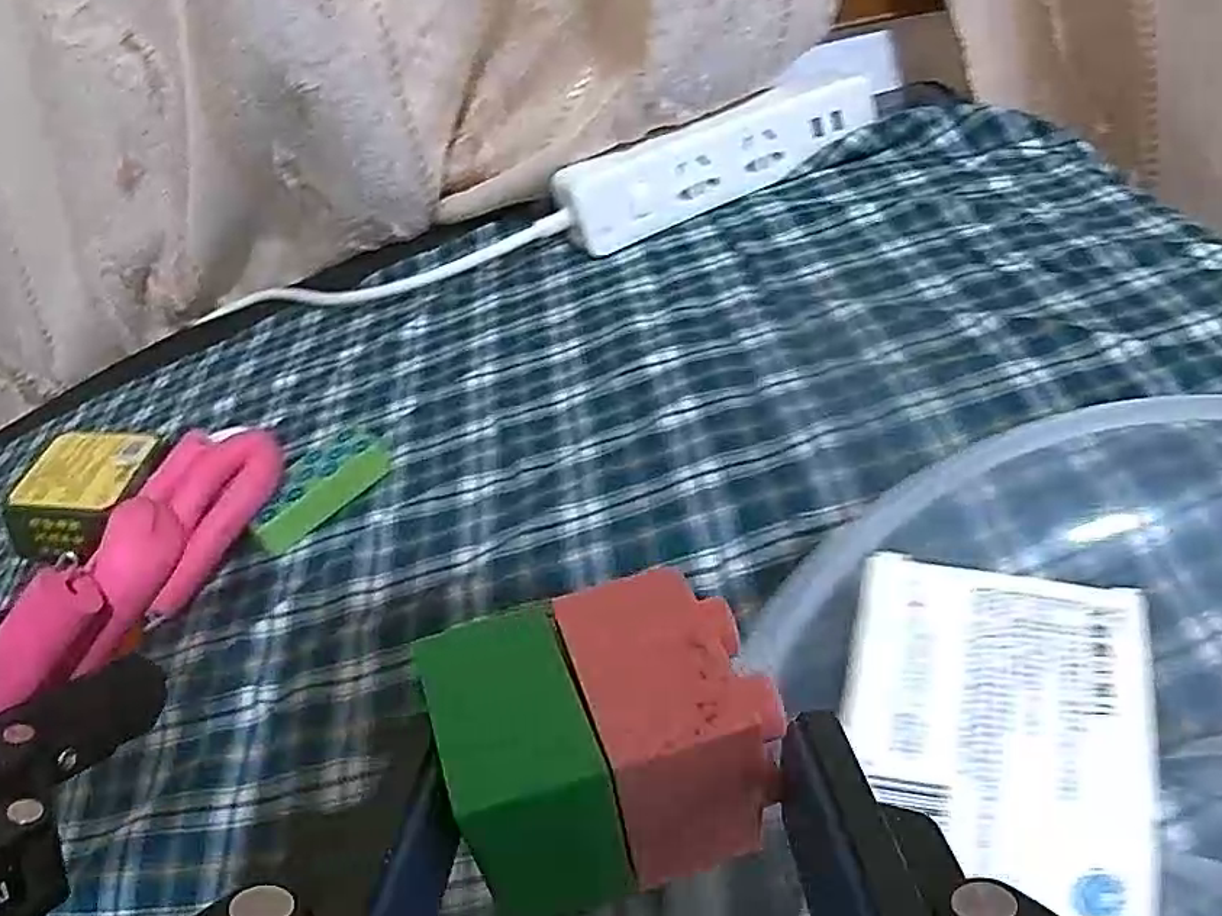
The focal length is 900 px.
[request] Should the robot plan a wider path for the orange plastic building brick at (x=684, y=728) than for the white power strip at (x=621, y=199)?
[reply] No.
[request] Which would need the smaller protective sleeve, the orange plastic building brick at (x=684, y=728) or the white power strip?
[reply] The orange plastic building brick.
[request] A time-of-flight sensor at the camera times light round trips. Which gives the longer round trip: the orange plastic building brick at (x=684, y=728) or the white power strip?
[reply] The white power strip.
